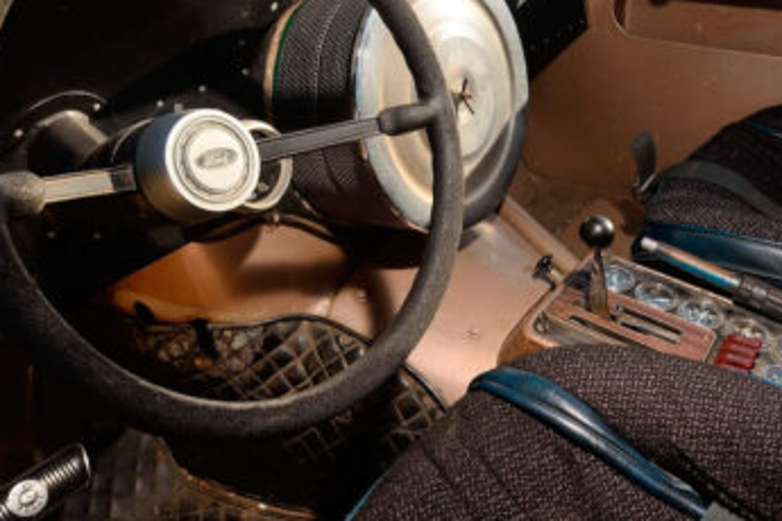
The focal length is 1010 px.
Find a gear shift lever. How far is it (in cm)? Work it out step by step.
Position in the image: (599, 279)
Edges: (595, 216), (604, 315)
Size in the image = √((604 - 595)² + (315 - 216)²) = 99 px
Actual size ≈ 9.8 cm
Depth = focal length × actual size / size in the image = 1010 × 9.8 / 99 = 100.0 cm
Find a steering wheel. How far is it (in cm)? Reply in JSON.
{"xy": [166, 152], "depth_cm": 67.7}
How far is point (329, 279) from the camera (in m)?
1.04
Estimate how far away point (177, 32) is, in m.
0.94
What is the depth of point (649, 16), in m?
1.53
